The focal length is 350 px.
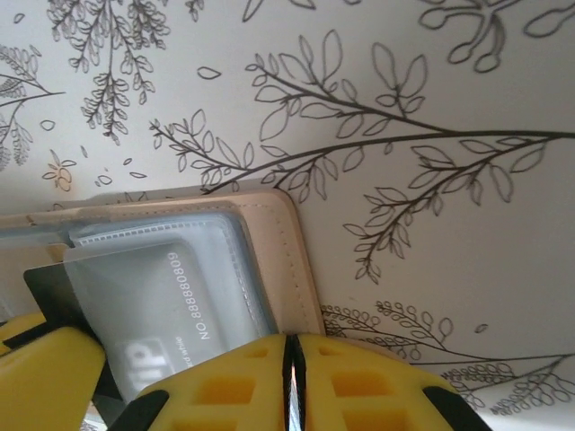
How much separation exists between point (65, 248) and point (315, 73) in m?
0.094

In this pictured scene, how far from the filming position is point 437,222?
0.220 feet

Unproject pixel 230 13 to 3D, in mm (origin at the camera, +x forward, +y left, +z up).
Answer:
(66, 11, 39)

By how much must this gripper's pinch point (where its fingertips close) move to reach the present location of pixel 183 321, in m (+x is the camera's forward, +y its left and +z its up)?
(0.004, 0.031, 0.006)

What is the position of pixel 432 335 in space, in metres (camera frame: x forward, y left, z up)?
(0.078, -0.032, -0.027)

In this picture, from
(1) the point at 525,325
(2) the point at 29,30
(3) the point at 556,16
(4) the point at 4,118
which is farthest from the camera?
(4) the point at 4,118

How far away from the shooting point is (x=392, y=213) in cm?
7.0

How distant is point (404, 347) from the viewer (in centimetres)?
8.2

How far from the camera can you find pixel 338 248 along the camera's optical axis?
0.258ft

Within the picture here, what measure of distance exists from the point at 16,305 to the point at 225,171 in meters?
0.114

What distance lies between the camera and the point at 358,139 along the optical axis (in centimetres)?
6.7

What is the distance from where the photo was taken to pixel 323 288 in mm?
85

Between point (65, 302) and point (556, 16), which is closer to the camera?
point (556, 16)

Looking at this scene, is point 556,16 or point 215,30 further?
point 215,30

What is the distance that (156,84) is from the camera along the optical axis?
8.0 cm

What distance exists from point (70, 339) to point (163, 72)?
7.7cm

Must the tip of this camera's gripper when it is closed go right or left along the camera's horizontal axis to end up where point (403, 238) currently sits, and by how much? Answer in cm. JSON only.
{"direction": "right", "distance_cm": 2.2}

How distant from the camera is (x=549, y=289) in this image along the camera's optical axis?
0.208 feet

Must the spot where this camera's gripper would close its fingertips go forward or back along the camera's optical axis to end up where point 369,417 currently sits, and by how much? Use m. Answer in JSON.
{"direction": "back", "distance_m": 0.035}

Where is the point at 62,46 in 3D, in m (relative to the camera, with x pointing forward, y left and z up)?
(0.087, 0.057, 0.042)

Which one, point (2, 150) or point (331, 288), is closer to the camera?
point (331, 288)

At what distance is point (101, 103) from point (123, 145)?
12mm

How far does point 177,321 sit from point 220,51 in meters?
0.070

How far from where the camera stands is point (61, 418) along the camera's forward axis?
0.088 metres

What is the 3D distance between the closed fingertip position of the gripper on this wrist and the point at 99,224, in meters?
0.064

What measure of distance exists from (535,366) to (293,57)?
0.078 m

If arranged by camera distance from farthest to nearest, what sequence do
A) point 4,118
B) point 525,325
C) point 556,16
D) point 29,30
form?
point 4,118 > point 29,30 > point 525,325 > point 556,16
